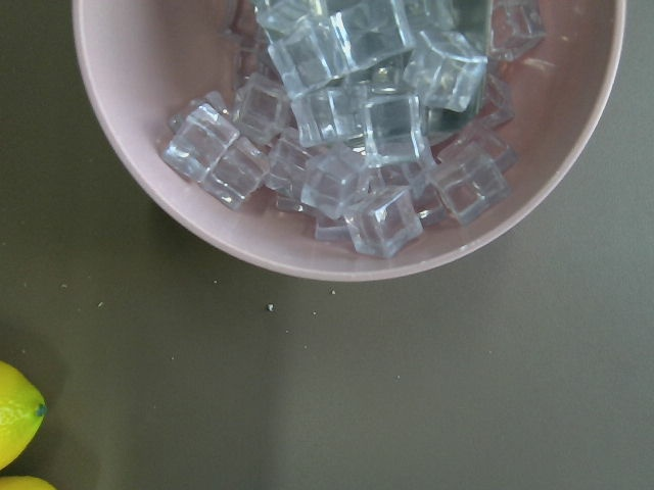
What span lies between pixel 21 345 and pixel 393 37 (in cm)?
26.9

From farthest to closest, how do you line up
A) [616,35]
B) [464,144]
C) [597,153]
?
[597,153] > [464,144] > [616,35]

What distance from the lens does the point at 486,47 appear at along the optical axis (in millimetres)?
177

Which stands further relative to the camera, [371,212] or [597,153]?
[597,153]

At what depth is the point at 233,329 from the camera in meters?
0.278

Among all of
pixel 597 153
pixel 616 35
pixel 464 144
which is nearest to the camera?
pixel 616 35

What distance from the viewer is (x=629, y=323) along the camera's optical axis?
0.898 ft

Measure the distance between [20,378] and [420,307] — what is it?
22.7 cm

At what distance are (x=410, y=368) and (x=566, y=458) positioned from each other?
107mm

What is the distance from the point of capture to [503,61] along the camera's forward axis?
8.87 inches

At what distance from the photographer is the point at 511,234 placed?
10.74 inches

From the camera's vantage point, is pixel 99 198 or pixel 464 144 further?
pixel 99 198

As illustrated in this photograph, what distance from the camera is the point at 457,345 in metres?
0.276

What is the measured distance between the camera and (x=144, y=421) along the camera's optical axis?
11.05 inches

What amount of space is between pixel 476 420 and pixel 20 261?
0.930 ft

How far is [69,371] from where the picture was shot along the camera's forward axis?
11.01 inches

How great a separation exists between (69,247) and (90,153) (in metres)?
0.056

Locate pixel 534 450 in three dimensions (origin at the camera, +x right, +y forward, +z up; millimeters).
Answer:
(122, 278, -123)

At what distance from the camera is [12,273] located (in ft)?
0.909

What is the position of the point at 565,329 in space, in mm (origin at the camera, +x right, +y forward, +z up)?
(138, 275, -50)

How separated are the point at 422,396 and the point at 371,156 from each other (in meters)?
0.158

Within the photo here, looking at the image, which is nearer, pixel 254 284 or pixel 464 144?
pixel 464 144

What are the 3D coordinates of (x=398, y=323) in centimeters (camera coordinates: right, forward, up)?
(4.1, 27.6, -4.7)
